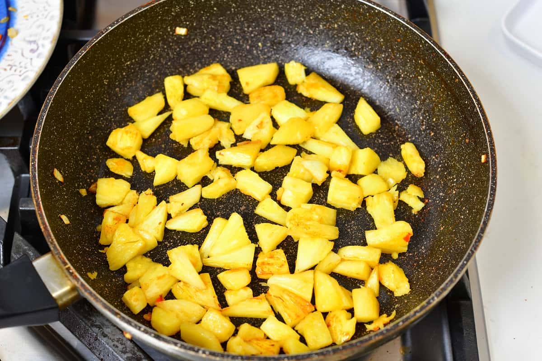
the point at (183, 295) observed depth (millimetres) = 506
the pineapple chunk at (249, 308) observed depth (millimetres) = 498
the point at (529, 148) observed depth (millimetres) = 588
